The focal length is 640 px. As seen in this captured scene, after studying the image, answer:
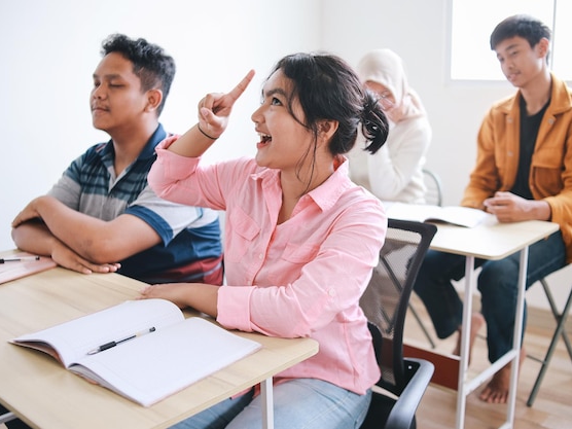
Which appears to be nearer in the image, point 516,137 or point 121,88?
point 121,88

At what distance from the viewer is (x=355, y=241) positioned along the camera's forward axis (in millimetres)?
1289

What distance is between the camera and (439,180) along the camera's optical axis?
3229 millimetres

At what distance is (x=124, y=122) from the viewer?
206cm

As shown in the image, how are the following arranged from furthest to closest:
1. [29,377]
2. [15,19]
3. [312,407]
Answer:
[15,19]
[312,407]
[29,377]

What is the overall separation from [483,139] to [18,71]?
1982 mm

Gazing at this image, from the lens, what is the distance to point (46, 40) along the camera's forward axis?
2613 mm

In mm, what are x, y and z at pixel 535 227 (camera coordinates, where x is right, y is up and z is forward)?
(880, -47, 2266)

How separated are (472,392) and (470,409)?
5.9 inches

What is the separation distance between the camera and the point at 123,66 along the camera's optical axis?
2.08m

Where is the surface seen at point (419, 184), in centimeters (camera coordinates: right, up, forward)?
(60, 14, 291)

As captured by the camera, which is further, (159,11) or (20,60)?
(159,11)

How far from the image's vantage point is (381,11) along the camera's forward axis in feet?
11.9

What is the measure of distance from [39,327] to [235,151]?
2303 mm

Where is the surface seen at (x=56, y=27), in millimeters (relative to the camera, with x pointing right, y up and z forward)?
(-943, 768, 2635)

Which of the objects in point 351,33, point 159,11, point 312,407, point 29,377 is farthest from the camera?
point 351,33

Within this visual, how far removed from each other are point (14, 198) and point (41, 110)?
37 cm

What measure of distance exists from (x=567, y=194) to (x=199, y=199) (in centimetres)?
151

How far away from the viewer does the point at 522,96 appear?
8.96ft

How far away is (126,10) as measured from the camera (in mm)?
2877

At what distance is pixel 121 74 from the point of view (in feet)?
6.80

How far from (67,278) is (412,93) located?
1868mm

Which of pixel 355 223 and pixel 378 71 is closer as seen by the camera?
pixel 355 223
